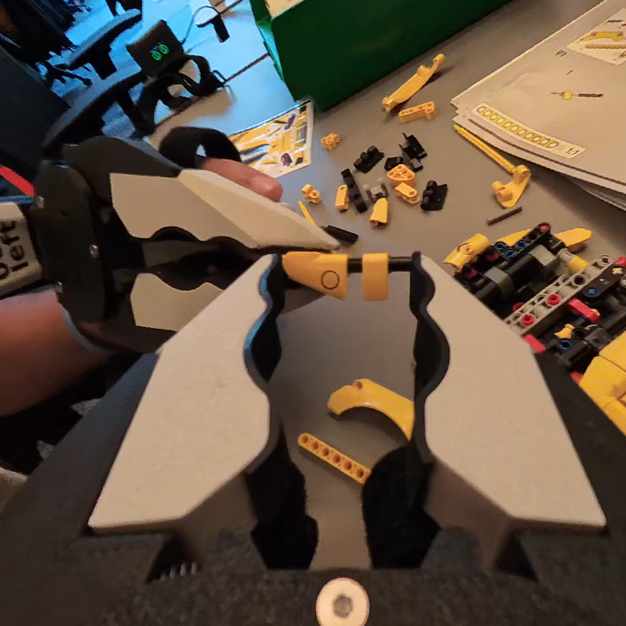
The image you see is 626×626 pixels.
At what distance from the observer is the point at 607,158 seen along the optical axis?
0.246m

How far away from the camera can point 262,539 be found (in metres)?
0.228

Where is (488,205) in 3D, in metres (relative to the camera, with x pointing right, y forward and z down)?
(0.122, 0.289, -0.074)

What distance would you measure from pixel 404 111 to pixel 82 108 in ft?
2.191

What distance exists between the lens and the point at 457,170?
1.054 feet

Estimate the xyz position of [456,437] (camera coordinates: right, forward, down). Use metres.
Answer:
(0.025, 0.073, 0.021)

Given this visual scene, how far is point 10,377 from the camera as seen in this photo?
0.387 meters

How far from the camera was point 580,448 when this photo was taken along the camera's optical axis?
0.226 feet

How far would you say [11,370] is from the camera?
1.259 ft

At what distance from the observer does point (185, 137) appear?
0.184m

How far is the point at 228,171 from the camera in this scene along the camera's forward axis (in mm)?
188

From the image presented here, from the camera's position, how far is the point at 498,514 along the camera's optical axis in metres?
0.061

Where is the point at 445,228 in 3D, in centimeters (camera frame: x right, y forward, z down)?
(9.4, 29.6, -5.9)
